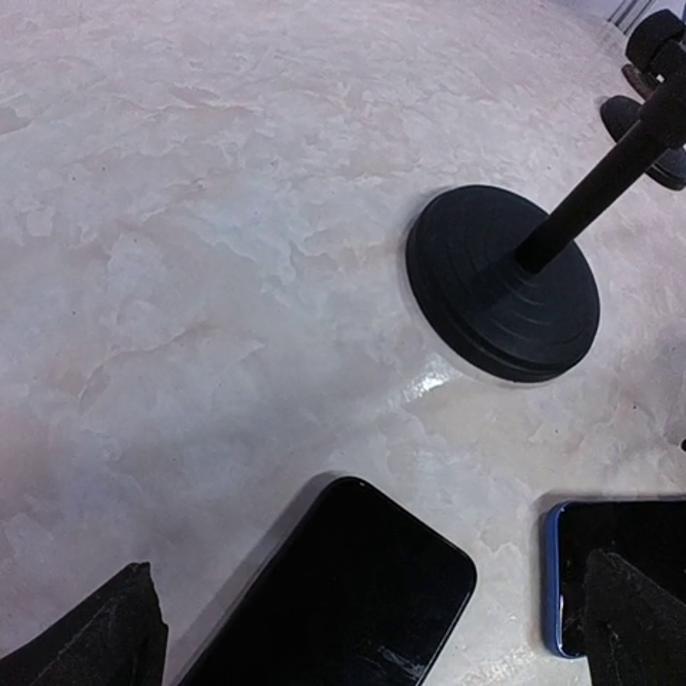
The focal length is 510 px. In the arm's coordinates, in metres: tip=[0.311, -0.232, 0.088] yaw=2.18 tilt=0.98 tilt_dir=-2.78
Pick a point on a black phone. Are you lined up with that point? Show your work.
Black phone: pixel (336, 586)
Where the gripper would land if it went straight down: (297, 591)
Error right in the image ≈ 0.014 m
Error up in the image ≈ 0.002 m
Image right, in the arm's axes = (cos(yaw), sin(yaw)) = (cos(2.18), sin(2.18)) = (-0.572, 0.820)
Image up, in the arm's axes = (-sin(yaw), cos(yaw)) = (-0.820, -0.572)
Move = error right × image right + error up × image up = 0.014 × (-0.572, 0.820) + 0.002 × (-0.820, -0.572) = (-0.010, 0.010) m
Target = tip + move = (0.311, -0.232) + (-0.010, 0.010) = (0.301, -0.222) m
Distance to move = √((-0.010)² + 0.010²) = 0.014 m
Lined up (within 0.02 m)? 0.014 < 0.02, so yes
